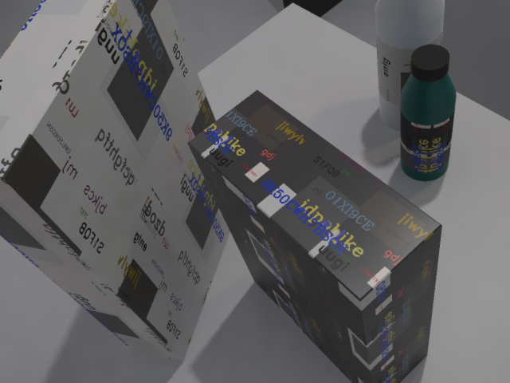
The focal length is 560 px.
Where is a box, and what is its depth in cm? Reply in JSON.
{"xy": [324, 238], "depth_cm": 30.3}
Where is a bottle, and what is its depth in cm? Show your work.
Location: (427, 114)
Endpoints: (401, 112), (453, 112)
Size in the image = 453 − 401 = 52 px
Physical size ≈ 4.4 cm
Depth = focal length × physical size ÷ size in the image = 560 × 4.4 ÷ 52 = 47.4 cm
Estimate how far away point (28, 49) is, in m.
0.331
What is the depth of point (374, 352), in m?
0.351
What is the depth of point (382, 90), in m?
0.568
